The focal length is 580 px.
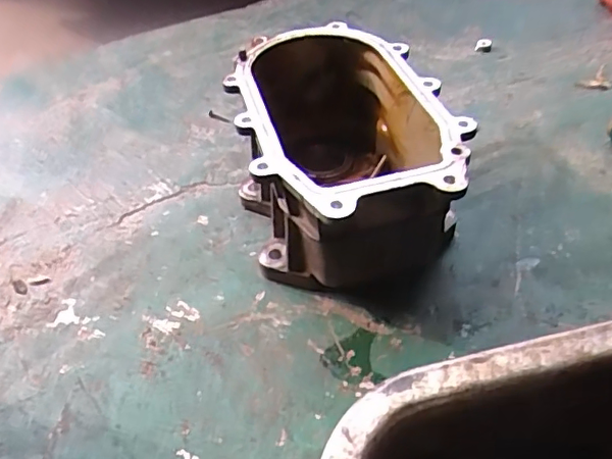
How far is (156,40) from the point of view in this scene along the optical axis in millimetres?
883

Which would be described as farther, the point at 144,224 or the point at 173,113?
the point at 173,113

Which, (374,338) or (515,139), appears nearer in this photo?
(374,338)

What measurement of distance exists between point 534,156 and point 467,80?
0.16 meters

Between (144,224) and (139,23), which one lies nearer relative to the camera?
(144,224)

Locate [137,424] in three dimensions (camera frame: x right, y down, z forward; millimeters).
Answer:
(-121, 140, 413)

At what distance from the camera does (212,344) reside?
0.46 meters

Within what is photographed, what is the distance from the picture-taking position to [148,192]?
1.965ft

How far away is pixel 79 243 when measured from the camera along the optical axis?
551 mm

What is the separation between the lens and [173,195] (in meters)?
0.59

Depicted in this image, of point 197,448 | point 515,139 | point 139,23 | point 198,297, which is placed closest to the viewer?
point 197,448

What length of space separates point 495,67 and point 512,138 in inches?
6.15

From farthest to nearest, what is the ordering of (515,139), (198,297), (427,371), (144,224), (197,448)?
1. (515,139)
2. (144,224)
3. (198,297)
4. (197,448)
5. (427,371)

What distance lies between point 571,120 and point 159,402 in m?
0.54

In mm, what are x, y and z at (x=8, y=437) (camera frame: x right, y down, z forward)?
(-212, 148, 412)

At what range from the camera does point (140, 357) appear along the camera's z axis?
1.495 ft

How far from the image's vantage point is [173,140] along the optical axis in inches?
26.16

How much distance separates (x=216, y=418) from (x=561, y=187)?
0.40 meters

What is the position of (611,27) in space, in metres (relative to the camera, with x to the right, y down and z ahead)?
(0.443, -0.293, 0.837)

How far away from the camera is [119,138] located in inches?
26.74

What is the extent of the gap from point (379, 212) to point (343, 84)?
22.0cm

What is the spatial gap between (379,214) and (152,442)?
225 millimetres

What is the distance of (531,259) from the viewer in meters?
0.50
